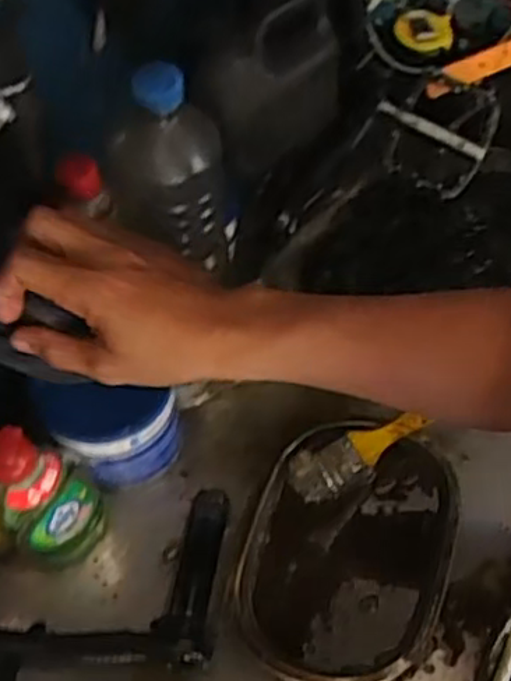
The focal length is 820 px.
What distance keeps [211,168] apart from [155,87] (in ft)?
0.205

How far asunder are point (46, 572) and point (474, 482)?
0.349 metres

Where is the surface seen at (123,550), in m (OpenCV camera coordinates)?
(-0.105, 0.169, 0.643)

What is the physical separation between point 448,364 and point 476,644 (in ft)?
0.738

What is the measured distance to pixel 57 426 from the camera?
618mm

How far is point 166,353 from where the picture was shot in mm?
496

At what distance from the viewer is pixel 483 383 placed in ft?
1.576

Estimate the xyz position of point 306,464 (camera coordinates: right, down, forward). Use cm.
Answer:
(4.1, 9.9, 63.9)

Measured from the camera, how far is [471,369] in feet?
1.577

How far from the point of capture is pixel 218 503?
62.6 centimetres

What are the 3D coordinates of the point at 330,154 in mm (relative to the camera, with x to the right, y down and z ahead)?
(69, -160, 776)

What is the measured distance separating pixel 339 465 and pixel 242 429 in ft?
0.334

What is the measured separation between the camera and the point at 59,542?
0.594m

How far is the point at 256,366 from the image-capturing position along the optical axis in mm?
502

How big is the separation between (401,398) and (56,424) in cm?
26.6

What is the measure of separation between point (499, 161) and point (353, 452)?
35.9 cm

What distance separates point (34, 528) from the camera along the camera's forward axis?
22.49 inches

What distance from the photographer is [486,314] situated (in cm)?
47.9
